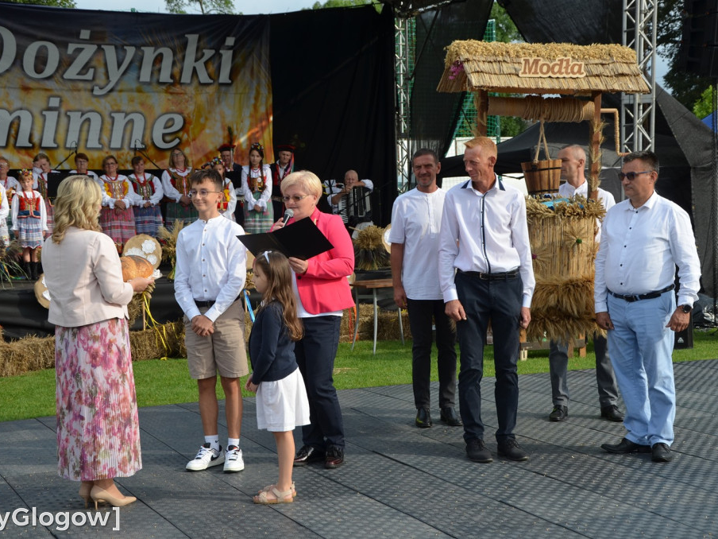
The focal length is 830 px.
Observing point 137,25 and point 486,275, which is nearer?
point 486,275

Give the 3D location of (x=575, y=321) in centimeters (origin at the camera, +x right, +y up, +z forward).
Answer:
(134, -32, 514)

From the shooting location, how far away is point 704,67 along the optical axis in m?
9.25

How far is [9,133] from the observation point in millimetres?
12833

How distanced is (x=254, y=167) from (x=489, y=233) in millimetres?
9076

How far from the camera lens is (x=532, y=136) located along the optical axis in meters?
12.5

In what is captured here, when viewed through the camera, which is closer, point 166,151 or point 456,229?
point 456,229

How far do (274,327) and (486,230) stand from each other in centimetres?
138

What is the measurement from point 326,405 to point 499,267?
121cm

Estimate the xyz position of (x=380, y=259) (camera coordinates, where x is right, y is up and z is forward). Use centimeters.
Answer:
(27, 13, 1054)

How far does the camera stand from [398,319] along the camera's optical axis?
10.1m

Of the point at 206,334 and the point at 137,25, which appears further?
the point at 137,25

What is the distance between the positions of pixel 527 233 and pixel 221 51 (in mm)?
10365

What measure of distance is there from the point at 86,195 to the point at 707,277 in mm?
10086

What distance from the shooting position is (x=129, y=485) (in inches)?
170

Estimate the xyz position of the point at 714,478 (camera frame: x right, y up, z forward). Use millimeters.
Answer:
(1806, -1060, 4229)

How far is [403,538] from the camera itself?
11.4ft

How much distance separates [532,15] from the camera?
464 inches

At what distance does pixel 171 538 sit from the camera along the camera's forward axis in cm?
353

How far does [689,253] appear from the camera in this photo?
457cm

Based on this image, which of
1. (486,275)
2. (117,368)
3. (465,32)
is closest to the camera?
(117,368)

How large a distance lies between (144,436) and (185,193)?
332 inches

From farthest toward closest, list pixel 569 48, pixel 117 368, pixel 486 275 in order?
pixel 569 48, pixel 486 275, pixel 117 368
